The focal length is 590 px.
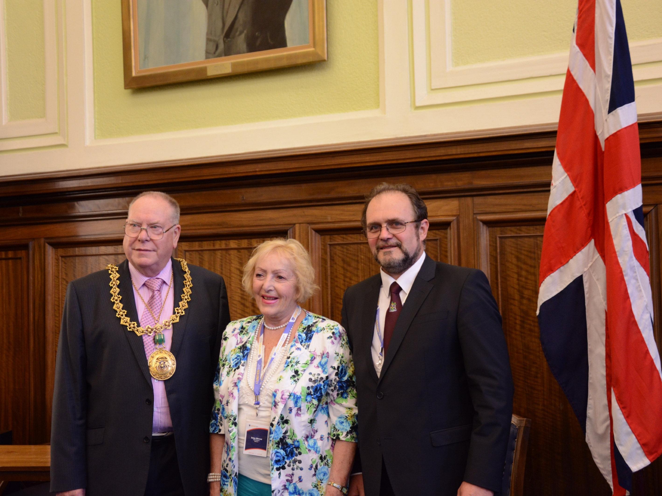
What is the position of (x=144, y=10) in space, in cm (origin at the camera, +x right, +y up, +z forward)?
(-122, 156, 386)

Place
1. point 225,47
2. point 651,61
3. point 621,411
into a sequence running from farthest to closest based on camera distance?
point 225,47, point 651,61, point 621,411

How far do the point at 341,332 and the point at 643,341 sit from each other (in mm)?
1146

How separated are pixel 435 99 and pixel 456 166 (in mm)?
414

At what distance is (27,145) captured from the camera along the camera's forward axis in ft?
13.5

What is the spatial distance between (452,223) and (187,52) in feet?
6.61

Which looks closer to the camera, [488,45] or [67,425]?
[67,425]

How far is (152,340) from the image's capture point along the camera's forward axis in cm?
254

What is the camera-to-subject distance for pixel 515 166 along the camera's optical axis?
308 cm

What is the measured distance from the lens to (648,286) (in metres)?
2.24

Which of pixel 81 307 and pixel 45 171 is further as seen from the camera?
pixel 45 171

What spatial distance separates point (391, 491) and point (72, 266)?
9.15 ft

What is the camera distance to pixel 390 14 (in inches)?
132

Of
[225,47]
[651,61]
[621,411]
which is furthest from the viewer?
[225,47]

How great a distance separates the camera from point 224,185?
3628 mm

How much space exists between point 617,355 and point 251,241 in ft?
7.05

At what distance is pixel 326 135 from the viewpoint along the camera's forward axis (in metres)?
3.47

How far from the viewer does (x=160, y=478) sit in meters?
2.45

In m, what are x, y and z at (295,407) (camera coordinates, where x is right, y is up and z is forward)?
(-0.14, -0.61, 2.25)

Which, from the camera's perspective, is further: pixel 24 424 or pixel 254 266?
pixel 24 424

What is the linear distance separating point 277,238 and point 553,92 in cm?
163

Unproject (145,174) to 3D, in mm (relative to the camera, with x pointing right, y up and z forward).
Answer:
(-1168, 462, 3725)

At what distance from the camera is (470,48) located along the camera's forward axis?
3.24m
